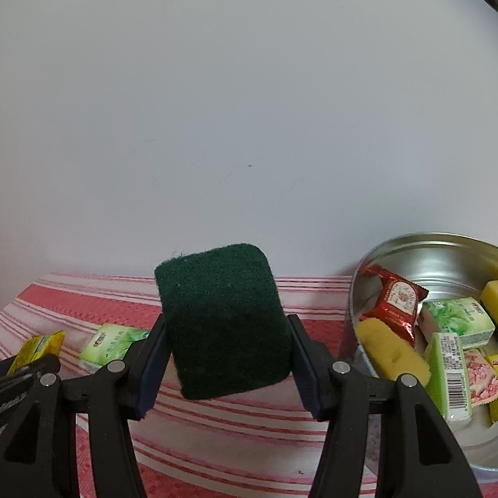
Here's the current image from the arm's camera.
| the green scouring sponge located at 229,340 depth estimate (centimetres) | 9.7 |
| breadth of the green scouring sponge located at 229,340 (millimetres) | 50 |
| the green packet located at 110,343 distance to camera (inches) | 8.0 |
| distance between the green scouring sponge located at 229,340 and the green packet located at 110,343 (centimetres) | 15.9 |
